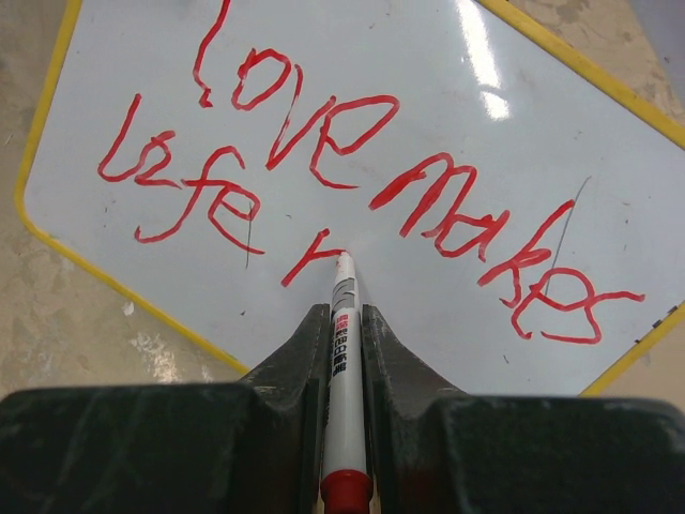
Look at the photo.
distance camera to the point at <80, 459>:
3.0 cm
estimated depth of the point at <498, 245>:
18.0 cm
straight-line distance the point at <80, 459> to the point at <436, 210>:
16.5 cm
